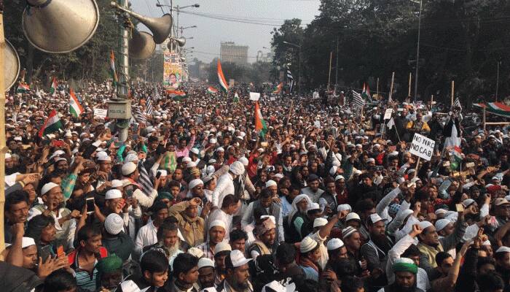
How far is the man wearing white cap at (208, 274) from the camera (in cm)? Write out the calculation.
Endpoints: (204, 257), (204, 289)
Physical span: about 22.6 cm
Apparent span = 289 - 257 = 32 px
Focal length: about 530 px
Distance from the camera = focal length * physical span / apparent span = 530 * 22.6 / 32 = 374.3 cm
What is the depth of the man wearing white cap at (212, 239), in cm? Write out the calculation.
Endpoints: (223, 222), (205, 256)
Physical span: about 34.3 cm
Apparent span = sqrt((223 - 205)^2 + (256 - 222)^2) = 38 px
Distance from the camera = focal length * physical span / apparent span = 530 * 34.3 / 38 = 478.4 cm
